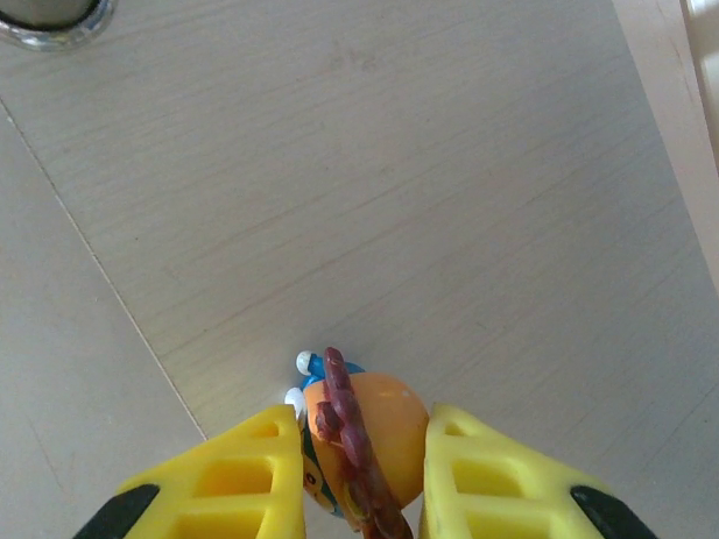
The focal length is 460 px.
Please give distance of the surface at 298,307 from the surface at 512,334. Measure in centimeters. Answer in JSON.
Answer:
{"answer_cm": 7.2}
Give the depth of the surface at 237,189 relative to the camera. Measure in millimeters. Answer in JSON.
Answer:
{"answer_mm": 113}
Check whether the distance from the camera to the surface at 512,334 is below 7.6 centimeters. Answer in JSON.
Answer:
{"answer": false}
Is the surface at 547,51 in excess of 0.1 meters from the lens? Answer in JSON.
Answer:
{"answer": true}
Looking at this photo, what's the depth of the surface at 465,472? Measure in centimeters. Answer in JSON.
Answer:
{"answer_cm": 7.2}
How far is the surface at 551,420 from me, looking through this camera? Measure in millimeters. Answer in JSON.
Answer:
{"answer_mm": 154}
